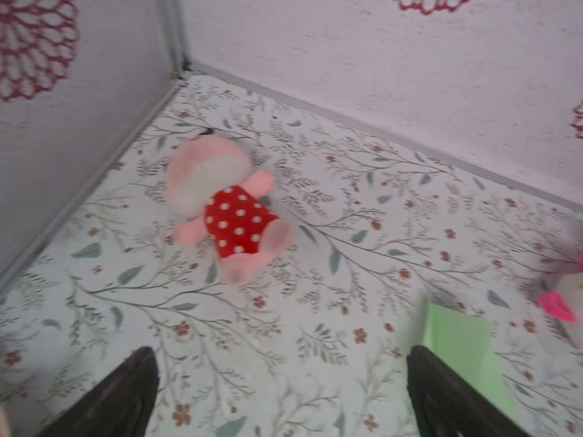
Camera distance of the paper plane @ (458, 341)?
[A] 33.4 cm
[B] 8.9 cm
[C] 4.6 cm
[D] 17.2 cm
[A] 33.4 cm
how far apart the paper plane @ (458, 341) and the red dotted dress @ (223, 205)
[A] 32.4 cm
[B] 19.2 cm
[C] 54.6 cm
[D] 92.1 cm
[A] 32.4 cm
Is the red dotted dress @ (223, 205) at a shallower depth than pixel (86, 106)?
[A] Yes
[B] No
[A] Yes
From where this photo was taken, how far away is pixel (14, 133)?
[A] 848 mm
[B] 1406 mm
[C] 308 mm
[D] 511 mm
[C] 308 mm
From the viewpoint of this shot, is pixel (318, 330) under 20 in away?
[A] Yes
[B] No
[A] Yes
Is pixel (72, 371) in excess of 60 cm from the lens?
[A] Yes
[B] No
[B] No
